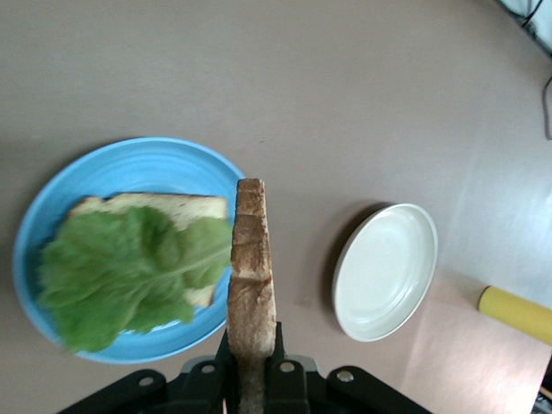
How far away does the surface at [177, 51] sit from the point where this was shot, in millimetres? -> 287 millimetres, roughly.
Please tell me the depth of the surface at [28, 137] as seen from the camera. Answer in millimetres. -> Somewhere near 247 millimetres.
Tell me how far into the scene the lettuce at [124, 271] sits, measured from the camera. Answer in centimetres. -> It's roughly 26.7 centimetres from the lens.
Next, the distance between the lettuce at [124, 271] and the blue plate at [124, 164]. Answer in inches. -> That's roughly 3.4 inches.
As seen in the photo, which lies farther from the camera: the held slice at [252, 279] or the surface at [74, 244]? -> The surface at [74, 244], I'd say.
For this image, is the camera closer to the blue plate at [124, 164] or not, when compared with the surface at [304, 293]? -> yes
